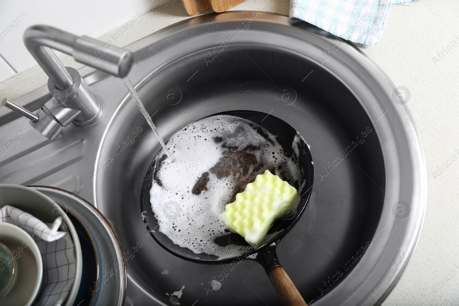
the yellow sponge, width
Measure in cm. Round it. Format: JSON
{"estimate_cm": 6}

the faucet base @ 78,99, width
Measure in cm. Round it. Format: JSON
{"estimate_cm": 4}

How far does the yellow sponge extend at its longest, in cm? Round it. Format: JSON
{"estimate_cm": 11}

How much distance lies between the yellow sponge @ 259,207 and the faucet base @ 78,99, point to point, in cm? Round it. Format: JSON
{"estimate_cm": 31}

